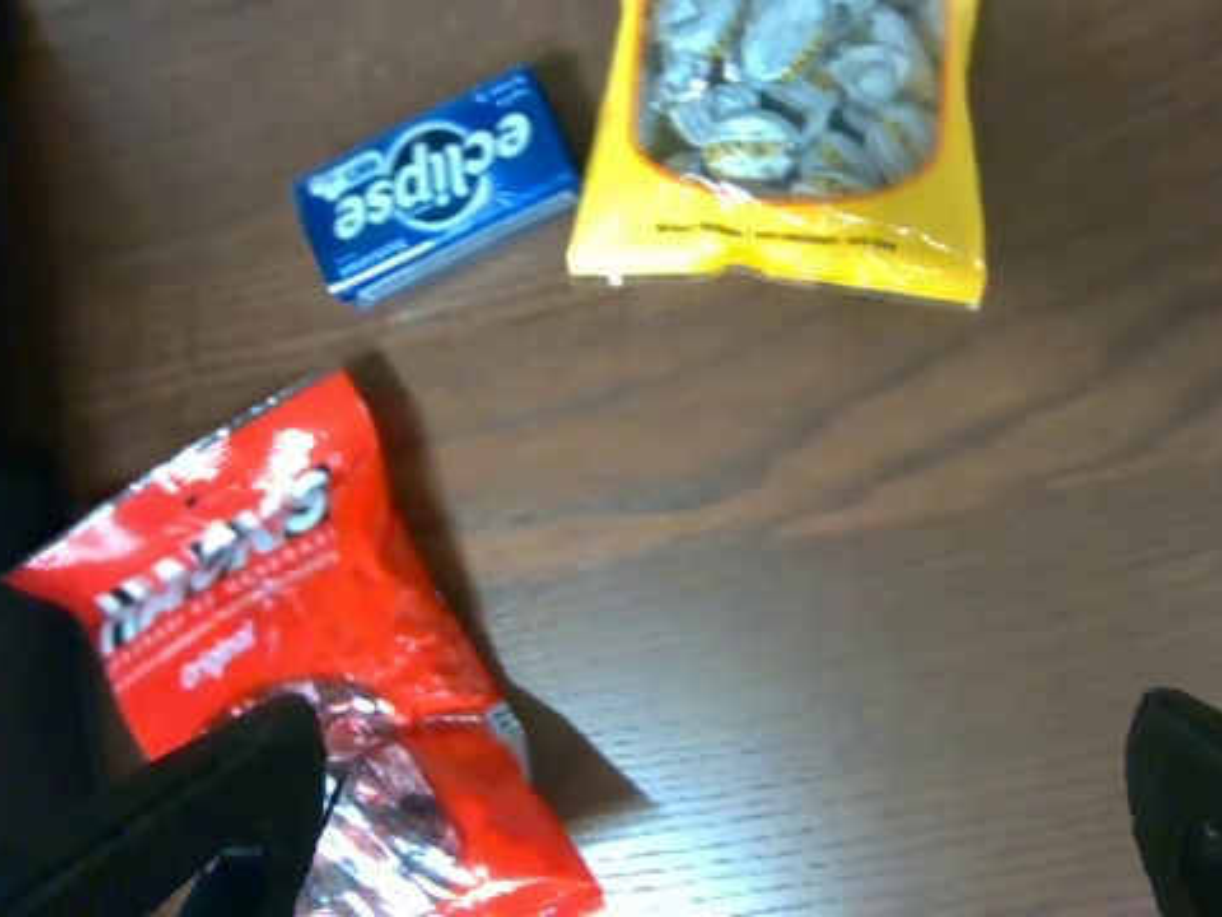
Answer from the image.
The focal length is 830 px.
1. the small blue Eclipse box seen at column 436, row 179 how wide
4.0 cm
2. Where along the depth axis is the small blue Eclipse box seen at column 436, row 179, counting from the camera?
22.6 cm
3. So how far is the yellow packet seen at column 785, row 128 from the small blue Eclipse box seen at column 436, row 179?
9.6 cm
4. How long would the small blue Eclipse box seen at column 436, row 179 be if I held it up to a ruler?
7.7 cm
